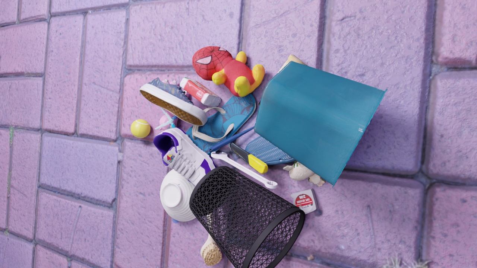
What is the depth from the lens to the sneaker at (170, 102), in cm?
100.9
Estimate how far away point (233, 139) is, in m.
0.979
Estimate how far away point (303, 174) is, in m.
0.857
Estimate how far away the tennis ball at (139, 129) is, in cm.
117.2
